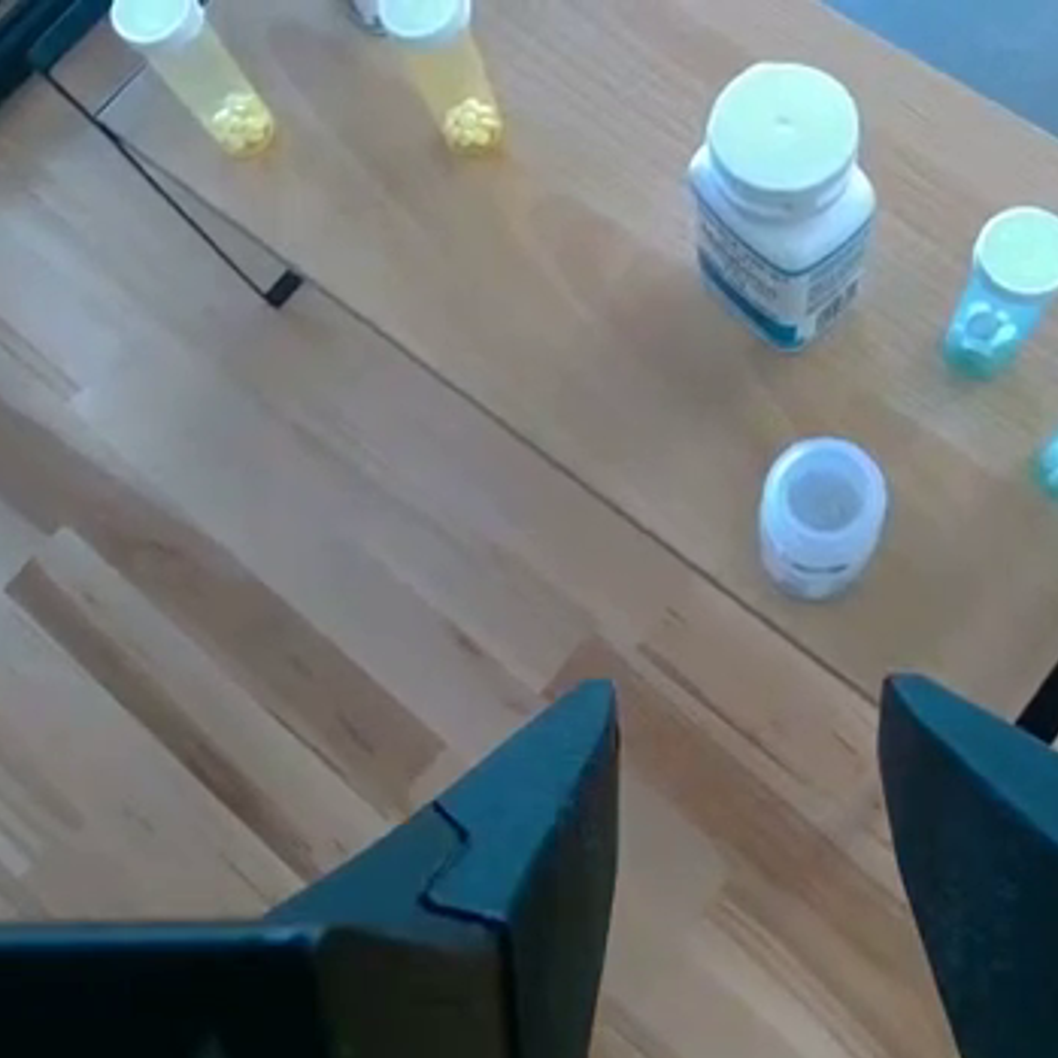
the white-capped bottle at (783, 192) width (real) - 4.9cm.
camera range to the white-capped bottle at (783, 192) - 25.1cm.
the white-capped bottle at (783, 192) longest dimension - 8.7cm.
